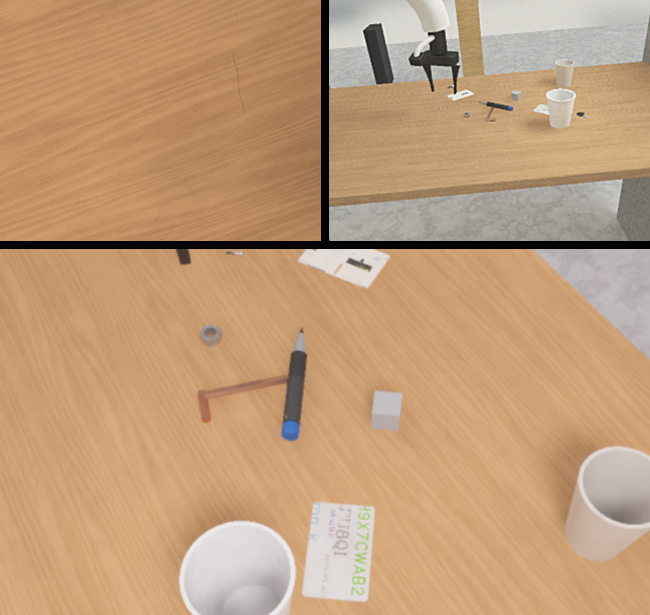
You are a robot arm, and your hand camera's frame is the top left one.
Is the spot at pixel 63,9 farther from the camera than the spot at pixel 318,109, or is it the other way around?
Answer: Checking the spot at pixel 63,9 against the spot at pixel 318,109, the farther from the camera turns out to be the spot at pixel 318,109.
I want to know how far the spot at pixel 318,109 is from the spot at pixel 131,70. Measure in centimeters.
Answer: The actual distance between the spot at pixel 318,109 and the spot at pixel 131,70 is close to 12 centimetres.
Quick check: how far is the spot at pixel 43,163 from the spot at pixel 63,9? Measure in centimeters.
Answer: distance from the spot at pixel 43,163 to the spot at pixel 63,9 is roughly 9 centimetres
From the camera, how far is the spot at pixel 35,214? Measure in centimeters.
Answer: In camera coordinates, the spot at pixel 35,214 has a depth of 22 centimetres.
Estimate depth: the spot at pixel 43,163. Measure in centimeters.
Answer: Relative to the camera, the spot at pixel 43,163 sits at a depth of 22 centimetres.
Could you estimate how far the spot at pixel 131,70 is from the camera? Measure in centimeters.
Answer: Looking through the camera, the spot at pixel 131,70 is about 22 centimetres away.
